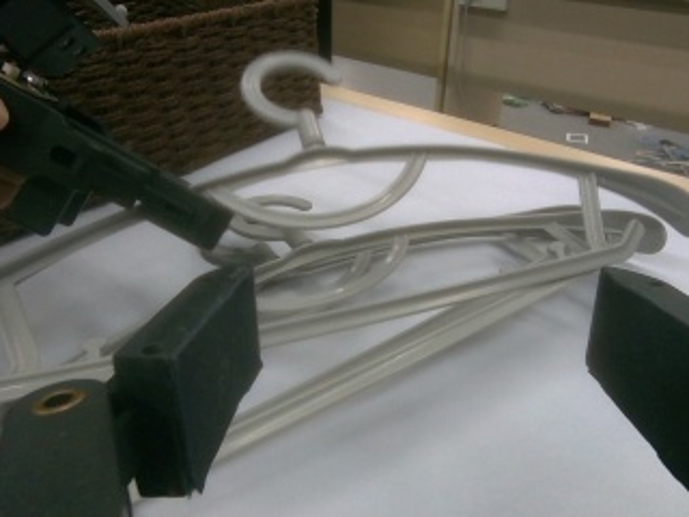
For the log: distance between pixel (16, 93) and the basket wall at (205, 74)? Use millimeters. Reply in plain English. The estimated distance from the basket wall at (205, 74) to pixel (16, 93) is 239 mm.
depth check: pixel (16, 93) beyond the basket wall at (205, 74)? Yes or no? No.
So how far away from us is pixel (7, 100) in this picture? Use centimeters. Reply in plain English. Pixel (7, 100) is at a depth of 19.0 cm.
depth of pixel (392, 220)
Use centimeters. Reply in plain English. The camera is separated from pixel (392, 220) by 35.9 cm.
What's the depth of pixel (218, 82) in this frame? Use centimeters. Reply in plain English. In camera coordinates, pixel (218, 82) has a depth of 42.1 cm.
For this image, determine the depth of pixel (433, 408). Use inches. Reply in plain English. The estimated depth of pixel (433, 408) from the camera is 8.8 in.
